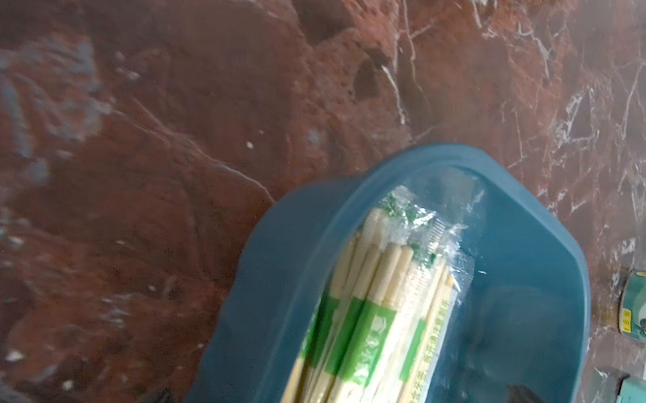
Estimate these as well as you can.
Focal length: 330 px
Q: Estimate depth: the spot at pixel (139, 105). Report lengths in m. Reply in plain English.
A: From the lens, the spot at pixel (139, 105) is about 0.10 m away.
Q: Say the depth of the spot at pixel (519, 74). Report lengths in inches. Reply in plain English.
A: Measured from the camera, the spot at pixel (519, 74) is 9 in away.
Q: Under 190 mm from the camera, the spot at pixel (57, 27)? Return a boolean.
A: True
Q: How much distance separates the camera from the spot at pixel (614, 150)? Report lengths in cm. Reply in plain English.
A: Seen from the camera, the spot at pixel (614, 150) lies at a depth of 32 cm.
